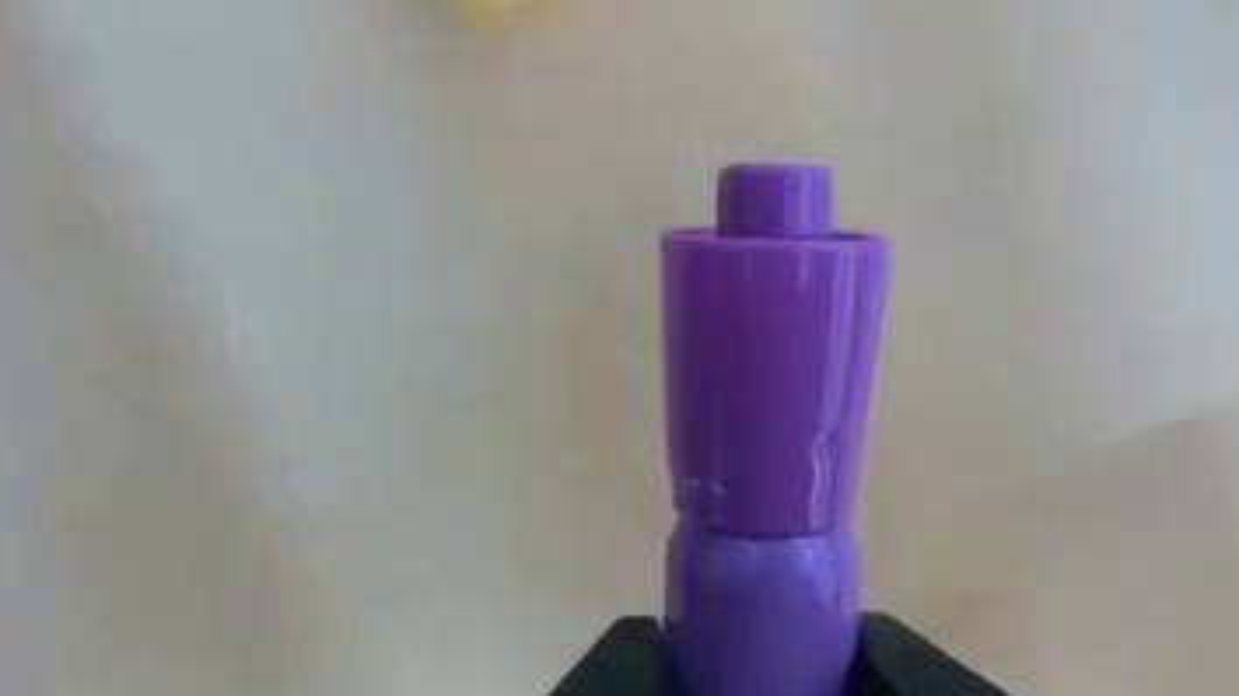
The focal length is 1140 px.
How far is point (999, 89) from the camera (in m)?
0.160
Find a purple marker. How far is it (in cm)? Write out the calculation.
Location: (778, 278)
Edges: (670, 641), (855, 642)
Size in the image = √((855 - 670)² + (642 - 641)²) = 185 px
Actual size ≈ 1.5 cm
Distance = focal length · actual size / size in the image = 1140 · 1.5 / 185 = 9.2 cm
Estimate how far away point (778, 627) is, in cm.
9.1
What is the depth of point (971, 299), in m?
0.164
